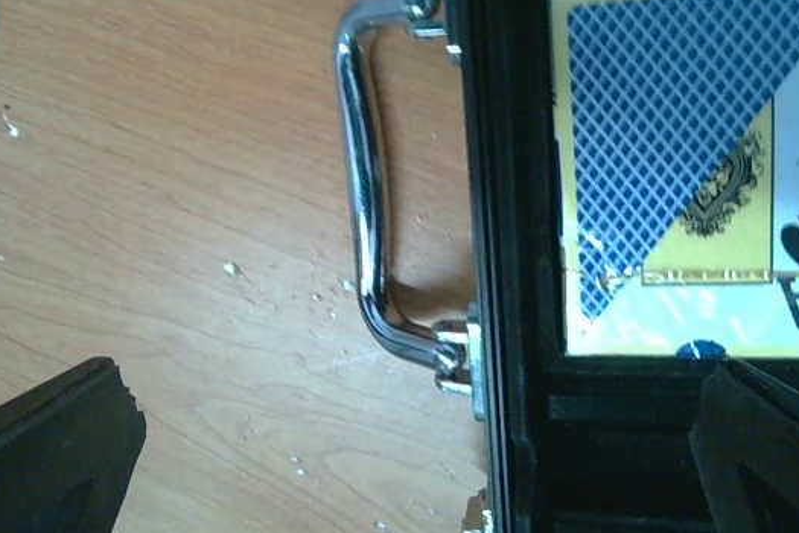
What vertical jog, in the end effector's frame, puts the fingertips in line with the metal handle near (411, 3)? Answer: Up: 1.8 inches
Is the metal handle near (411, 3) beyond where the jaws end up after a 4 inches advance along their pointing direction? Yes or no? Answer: No
